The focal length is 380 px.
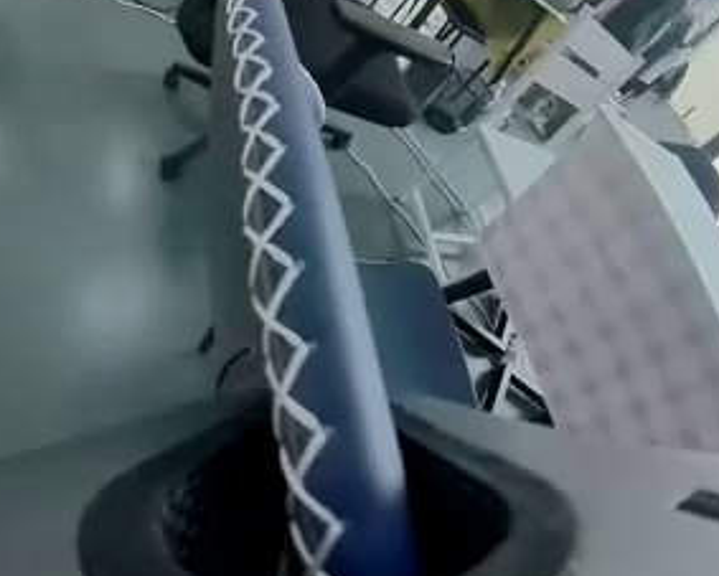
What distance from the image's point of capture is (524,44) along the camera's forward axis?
142.9 cm

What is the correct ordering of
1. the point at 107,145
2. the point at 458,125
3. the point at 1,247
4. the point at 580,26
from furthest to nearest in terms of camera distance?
the point at 458,125
the point at 107,145
the point at 580,26
the point at 1,247

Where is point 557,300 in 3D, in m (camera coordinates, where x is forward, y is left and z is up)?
(0.737, -0.393, -0.035)

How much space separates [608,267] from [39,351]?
3.661 ft

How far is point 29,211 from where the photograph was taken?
70.7 centimetres

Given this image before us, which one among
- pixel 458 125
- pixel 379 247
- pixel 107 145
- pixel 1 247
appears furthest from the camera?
pixel 458 125

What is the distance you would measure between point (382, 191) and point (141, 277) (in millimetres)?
857

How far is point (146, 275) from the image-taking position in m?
0.82

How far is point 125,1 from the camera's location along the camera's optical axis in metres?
1.06

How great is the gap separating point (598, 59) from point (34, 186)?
1540mm

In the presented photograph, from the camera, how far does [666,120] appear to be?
9.228ft

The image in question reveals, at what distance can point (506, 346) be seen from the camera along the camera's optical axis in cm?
128.0

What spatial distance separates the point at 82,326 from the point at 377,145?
118.6 cm

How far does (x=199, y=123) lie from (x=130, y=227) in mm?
426

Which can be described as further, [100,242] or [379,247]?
[379,247]

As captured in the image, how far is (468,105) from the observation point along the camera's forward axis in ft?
5.51

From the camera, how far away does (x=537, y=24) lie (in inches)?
52.99

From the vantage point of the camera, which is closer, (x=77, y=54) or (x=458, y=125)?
(x=77, y=54)

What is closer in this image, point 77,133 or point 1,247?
point 1,247

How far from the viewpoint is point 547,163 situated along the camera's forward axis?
1.12 metres

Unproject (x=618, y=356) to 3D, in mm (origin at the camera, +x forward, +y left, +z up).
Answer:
(641, -463, -138)

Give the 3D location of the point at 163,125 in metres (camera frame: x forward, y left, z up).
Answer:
(0.979, 0.583, 0.469)

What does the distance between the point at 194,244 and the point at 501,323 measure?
1044 millimetres
